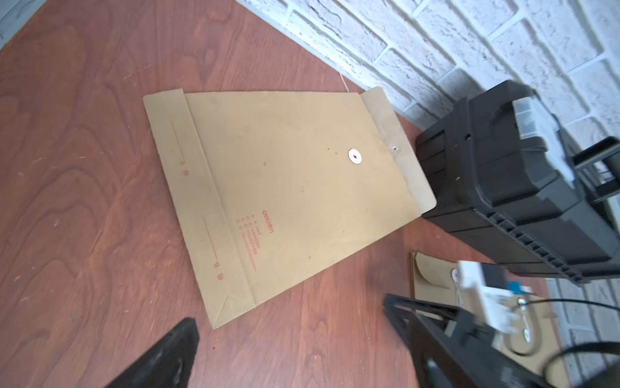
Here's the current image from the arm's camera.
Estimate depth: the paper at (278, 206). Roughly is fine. 28 centimetres
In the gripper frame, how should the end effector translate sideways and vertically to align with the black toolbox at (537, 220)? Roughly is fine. 35 centimetres to the right; 8 centimetres down
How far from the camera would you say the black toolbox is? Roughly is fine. 32 centimetres
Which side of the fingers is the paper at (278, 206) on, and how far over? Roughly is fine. 3 centimetres to the left
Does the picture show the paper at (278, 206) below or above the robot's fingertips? above
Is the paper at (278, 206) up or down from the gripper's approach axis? down
